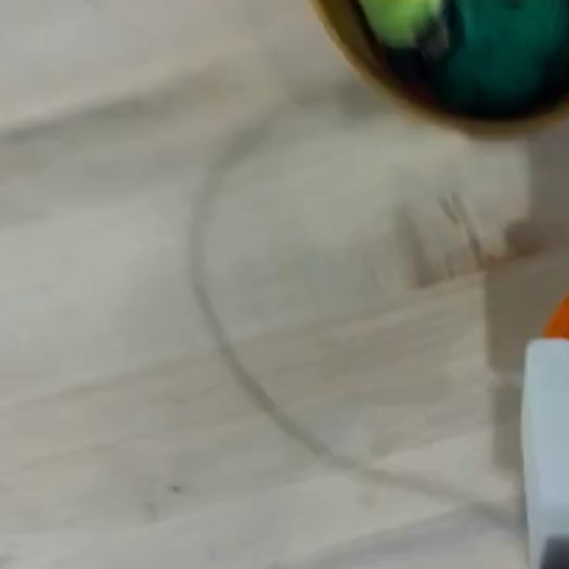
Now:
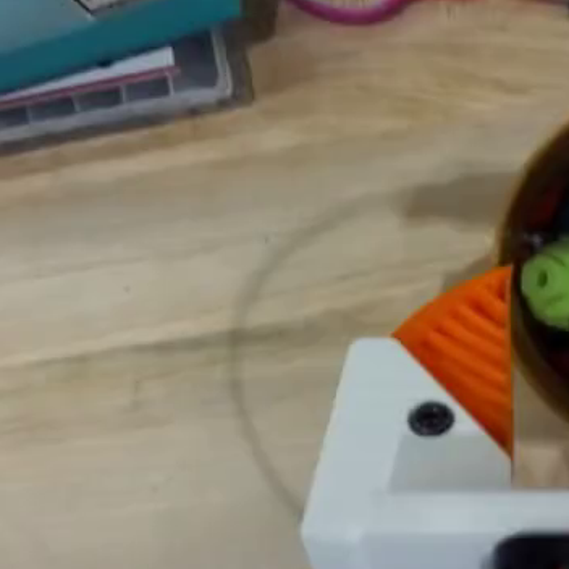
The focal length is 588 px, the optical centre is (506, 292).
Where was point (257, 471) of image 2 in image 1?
[140, 238]
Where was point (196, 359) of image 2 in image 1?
[52, 134]
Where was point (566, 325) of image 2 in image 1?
[410, 38]
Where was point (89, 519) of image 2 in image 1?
out of view
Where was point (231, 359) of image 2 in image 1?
[90, 130]
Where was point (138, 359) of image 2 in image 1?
out of view
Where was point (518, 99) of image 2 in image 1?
out of view
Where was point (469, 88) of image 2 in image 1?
out of view
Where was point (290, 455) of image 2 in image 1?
[170, 219]
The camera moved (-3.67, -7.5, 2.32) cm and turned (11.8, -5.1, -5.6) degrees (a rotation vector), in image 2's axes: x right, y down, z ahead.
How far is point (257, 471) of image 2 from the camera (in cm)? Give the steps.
In image 1: (140, 238)
Lens distortion: small
Corrected for the turn = (140, 238) rotated by (-11.8, 5.1, 5.6) degrees = (211, 328)
Disparity in y = 328 - 471 = -143 px
Pixels from centre = 328 - 292 = 36 px
Depth = (focal length * move down - pixels from centre * move ahead) / disparity = (588 * (-7.5) - 36 * 2.32) / (-143) = (-4410 - 83.52) / (-143) = -4493.52 / (-143) = 31.4 cm
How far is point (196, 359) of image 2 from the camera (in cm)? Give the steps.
In image 1: (52, 134)
Lens distortion: small
Corrected for the turn = (52, 134) rotated by (-11.8, 5.1, 5.6) degrees = (155, 227)
Disparity in y = 227 - 359 = -132 px
Pixels from centre = 227 - 292 = -65 px
Depth = (focal length * move down - pixels from centre * move ahead) / disparity = (588 * (-7.5) - (-65) * 2.32) / (-132) = (-4410 - (-150.8)) / (-132) = -4259.2 / (-132) = 32.3 cm
